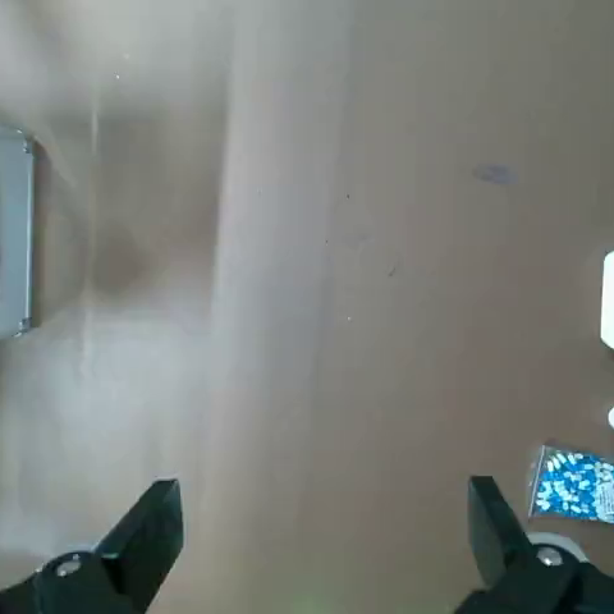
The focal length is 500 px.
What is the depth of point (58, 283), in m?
0.62
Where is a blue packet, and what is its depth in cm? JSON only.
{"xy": [577, 485], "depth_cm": 59.1}
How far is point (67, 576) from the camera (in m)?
0.09
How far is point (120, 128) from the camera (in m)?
0.58
